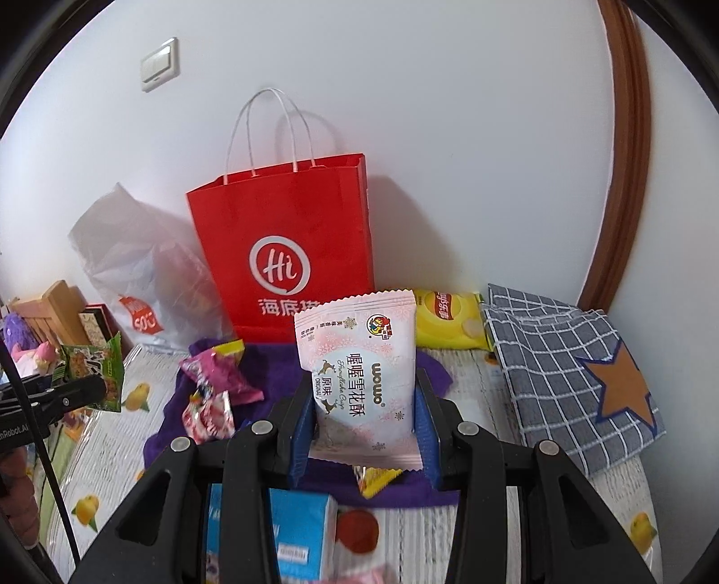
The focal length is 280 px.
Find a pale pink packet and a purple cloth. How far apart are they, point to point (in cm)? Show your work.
Pale pink packet: pixel (355, 343), depth ≈ 10.7 cm
Purple cloth: pixel (273, 369), depth ≈ 39.1 cm
Offset in the image plane ≈ 15.6 cm
Depth offset = 39.1 - 10.7 = 28.4 cm
Straight-line distance = √(offset in the image plane² + depth offset²) = √(15.6² + 28.4²) = 32.4 cm
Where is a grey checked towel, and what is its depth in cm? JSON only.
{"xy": [543, 337], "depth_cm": 38.5}
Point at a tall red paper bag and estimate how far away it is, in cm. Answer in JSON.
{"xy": [283, 234], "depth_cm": 30.8}
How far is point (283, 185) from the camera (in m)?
0.270
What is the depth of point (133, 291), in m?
0.314
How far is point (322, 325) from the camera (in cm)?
11.1
